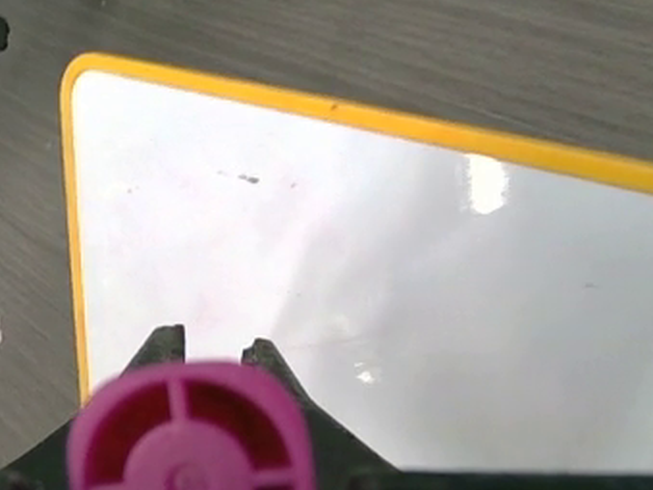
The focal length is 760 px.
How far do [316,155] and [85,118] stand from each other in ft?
0.339

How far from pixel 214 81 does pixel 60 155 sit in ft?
0.880

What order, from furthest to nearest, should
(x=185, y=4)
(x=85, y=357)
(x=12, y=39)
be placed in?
(x=12, y=39) → (x=185, y=4) → (x=85, y=357)

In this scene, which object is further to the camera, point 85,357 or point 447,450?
point 85,357

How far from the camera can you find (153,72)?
24.1 cm

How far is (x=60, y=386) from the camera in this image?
405 millimetres

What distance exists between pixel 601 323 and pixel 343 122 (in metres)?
0.079

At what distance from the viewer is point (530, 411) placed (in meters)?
0.191

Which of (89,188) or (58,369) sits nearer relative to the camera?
(89,188)

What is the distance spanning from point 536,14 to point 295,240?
0.628 ft

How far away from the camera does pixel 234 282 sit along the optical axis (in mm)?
239

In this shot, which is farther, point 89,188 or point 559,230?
point 89,188

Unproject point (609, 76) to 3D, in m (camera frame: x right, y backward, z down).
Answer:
(0.114, -0.326, -0.069)

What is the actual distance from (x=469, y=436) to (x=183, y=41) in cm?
31.6

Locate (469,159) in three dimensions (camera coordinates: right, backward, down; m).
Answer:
(0.033, -0.185, -0.020)

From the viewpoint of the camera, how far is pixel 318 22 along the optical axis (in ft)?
1.313

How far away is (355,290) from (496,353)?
41 millimetres

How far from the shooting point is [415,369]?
20.7 cm

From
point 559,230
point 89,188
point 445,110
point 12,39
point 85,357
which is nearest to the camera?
point 559,230

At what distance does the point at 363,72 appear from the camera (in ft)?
1.243

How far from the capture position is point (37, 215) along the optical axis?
45.2 centimetres

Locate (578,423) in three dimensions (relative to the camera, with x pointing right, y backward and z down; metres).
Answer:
(0.059, -0.186, 0.042)

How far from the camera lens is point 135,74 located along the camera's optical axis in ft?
0.803
